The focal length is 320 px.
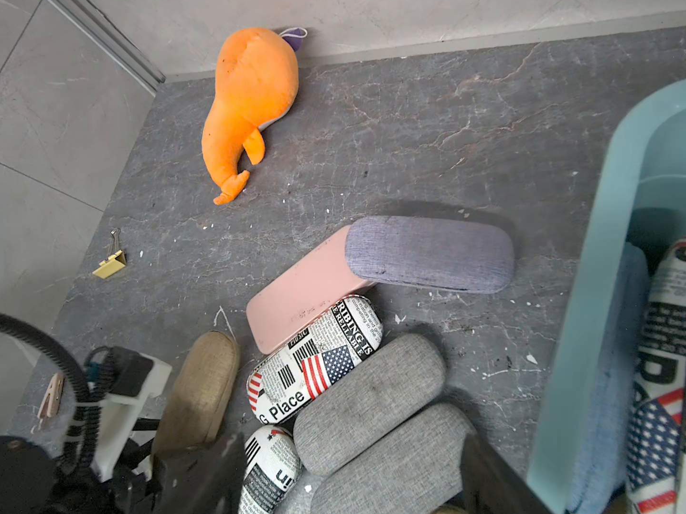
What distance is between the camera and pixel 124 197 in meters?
0.608

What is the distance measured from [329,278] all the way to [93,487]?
0.244 meters

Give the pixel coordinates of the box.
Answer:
(609, 176)

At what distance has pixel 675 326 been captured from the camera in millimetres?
147

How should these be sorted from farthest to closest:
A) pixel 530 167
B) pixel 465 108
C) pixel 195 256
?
pixel 195 256 → pixel 465 108 → pixel 530 167

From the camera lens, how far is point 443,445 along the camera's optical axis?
0.254m

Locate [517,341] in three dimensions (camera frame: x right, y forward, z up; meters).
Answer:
(0.159, 0.283, -0.072)

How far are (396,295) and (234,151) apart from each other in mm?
314

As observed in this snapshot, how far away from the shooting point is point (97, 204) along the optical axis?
0.667 metres

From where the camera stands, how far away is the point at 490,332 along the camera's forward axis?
294 mm

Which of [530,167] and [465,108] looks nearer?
[530,167]

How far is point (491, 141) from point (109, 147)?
71.6 cm

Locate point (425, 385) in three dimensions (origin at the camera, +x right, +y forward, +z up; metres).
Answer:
(0.073, 0.276, -0.106)

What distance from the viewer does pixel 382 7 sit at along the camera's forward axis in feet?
1.416

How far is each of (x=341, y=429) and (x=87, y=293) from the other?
0.517 meters

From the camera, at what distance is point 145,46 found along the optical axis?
25.75 inches

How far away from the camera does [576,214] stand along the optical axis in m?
0.297

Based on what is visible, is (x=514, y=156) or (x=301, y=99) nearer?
(x=514, y=156)
